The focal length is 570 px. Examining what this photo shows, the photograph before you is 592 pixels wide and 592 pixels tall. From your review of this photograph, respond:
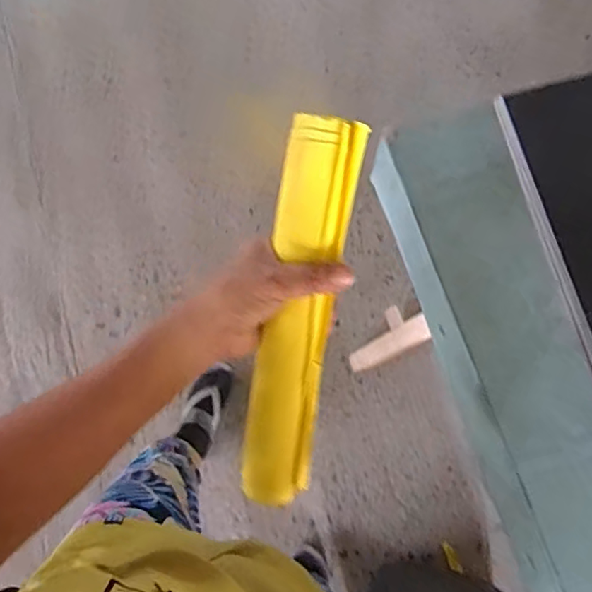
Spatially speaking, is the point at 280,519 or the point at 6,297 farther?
the point at 6,297

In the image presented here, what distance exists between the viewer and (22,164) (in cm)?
156.7

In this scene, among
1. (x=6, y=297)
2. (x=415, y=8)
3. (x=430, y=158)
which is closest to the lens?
(x=430, y=158)

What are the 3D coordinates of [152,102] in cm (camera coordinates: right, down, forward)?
(-40.0, -54.3, 159.0)

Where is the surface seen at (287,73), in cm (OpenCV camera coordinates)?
(-2.4, -61.4, 156.6)

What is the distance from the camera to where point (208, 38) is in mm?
1599

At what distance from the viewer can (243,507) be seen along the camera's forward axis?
1.304 metres

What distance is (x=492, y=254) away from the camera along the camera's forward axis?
0.533 metres

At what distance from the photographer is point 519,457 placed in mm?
488

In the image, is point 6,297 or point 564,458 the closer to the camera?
point 564,458

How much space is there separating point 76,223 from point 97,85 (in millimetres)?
417

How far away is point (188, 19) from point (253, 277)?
4.852ft

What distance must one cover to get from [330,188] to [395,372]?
39.95 inches

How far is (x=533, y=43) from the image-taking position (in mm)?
1589

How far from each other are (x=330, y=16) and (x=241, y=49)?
0.277 metres

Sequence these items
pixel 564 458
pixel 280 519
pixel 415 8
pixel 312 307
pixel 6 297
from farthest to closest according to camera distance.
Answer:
pixel 415 8, pixel 6 297, pixel 280 519, pixel 564 458, pixel 312 307

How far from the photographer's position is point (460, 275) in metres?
0.525

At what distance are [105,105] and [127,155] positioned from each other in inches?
7.18

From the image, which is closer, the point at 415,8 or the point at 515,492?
the point at 515,492

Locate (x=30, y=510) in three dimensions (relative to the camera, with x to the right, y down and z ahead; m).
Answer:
(-0.179, 0.145, 0.384)

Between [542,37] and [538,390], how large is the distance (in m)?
1.450

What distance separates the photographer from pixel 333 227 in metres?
0.391

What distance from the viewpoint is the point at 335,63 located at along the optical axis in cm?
158.2
